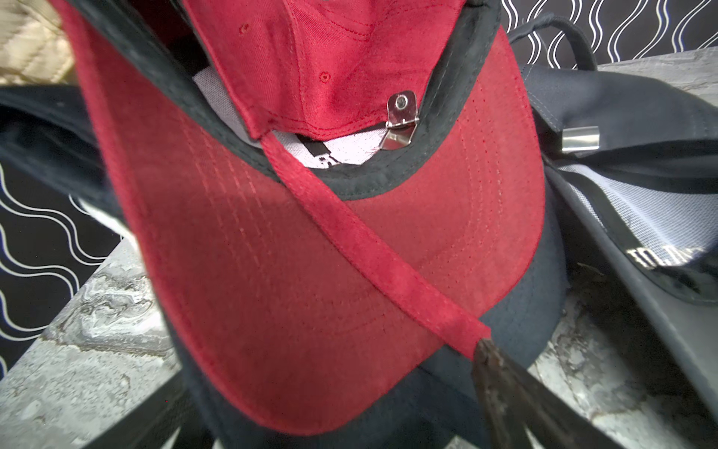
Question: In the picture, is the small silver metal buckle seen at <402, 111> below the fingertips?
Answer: No.

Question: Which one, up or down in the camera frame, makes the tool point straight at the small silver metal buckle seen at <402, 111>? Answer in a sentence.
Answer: Pointing the TCP at the small silver metal buckle seen at <402, 111> means moving it in the image up.

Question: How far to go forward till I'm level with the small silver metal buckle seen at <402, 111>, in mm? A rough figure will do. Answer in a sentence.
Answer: The along-axis distance from the fingertips to the small silver metal buckle seen at <402, 111> works out to 76 millimeters.

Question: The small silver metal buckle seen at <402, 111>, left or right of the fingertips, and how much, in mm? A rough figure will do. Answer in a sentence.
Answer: Measured sideways from the fingers, the position of the small silver metal buckle seen at <402, 111> is 25 millimeters to the right.

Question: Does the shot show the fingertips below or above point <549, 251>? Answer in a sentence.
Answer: The fingertips appear below point <549, 251> in the shot.

